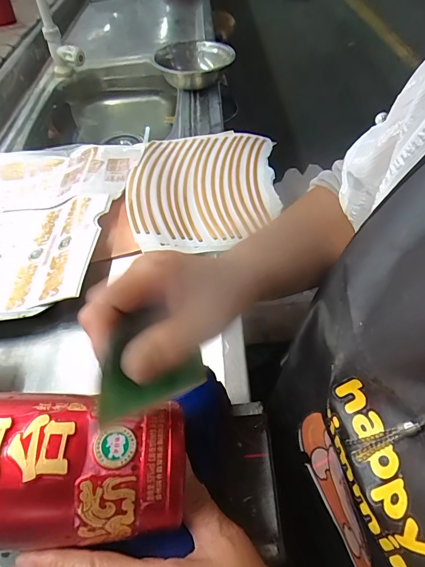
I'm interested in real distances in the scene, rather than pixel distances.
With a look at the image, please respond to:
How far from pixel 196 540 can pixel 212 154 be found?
1.618 ft

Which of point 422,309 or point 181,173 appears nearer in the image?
point 422,309

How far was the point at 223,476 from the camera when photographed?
28.1 cm

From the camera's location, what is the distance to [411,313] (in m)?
0.181

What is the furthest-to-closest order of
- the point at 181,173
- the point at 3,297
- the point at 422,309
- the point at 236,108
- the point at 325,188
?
1. the point at 236,108
2. the point at 181,173
3. the point at 3,297
4. the point at 325,188
5. the point at 422,309

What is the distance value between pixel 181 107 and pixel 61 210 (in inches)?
12.41

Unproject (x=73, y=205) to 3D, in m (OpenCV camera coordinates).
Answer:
(-0.192, -0.108, 0.503)

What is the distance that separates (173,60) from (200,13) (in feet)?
1.195

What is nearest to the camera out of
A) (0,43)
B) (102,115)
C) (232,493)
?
(232,493)

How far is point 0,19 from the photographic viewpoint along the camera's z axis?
1.289m

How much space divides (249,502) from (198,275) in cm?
17.9

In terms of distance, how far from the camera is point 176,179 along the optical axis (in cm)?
52.5

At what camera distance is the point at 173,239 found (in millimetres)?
452

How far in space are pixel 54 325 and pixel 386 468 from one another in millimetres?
348

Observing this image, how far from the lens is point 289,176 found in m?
1.110

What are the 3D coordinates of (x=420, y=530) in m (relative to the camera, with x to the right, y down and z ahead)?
(0.097, 0.115, 0.170)

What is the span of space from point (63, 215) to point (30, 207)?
0.090 m

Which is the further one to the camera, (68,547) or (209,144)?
(209,144)

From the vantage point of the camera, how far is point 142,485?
0.646 feet

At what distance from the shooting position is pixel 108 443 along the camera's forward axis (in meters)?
0.202

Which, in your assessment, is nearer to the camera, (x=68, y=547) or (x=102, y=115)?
(x=68, y=547)

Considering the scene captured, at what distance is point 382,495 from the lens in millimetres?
194

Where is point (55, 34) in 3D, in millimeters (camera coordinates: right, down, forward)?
(-362, -572, 840)
